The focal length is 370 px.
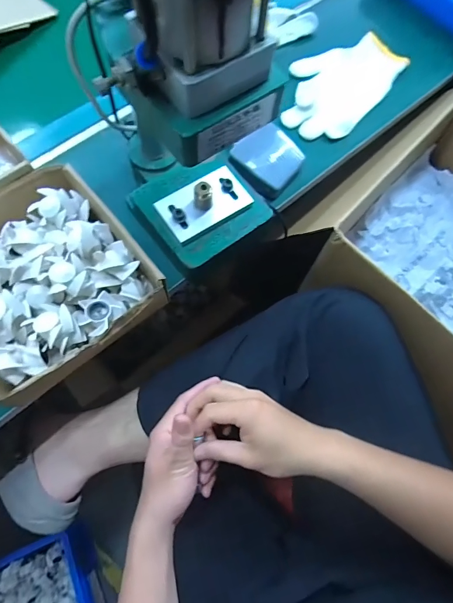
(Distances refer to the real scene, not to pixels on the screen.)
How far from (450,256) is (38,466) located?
2.368 ft

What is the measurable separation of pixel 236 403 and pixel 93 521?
0.815 m

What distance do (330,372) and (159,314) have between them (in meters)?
0.782

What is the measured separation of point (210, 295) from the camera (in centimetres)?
115.5

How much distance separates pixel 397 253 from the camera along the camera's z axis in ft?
2.109

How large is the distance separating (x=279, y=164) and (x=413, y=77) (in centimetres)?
29.0

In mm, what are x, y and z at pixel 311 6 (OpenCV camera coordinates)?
(147, -513, 641)

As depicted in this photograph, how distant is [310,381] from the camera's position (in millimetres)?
425

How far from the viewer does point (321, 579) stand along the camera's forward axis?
42.3 cm

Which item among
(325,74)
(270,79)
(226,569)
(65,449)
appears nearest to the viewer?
(270,79)

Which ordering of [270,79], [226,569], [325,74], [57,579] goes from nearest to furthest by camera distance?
[270,79], [226,569], [325,74], [57,579]

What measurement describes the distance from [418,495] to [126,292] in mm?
350

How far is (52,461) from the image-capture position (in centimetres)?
50.2

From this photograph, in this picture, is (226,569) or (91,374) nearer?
(226,569)

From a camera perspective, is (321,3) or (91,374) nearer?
(321,3)

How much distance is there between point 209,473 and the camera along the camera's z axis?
15.94 inches

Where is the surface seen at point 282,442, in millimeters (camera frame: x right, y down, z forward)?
(55, 139, 363)

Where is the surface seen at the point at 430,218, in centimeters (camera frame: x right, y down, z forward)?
(36.2, -14.8, 65.6)

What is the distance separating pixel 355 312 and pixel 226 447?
20.6 cm

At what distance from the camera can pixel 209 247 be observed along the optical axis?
0.422 metres

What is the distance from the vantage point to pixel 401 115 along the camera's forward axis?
54.7 centimetres

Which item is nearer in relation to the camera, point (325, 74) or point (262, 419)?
point (262, 419)

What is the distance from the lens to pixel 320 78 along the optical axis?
56.3cm
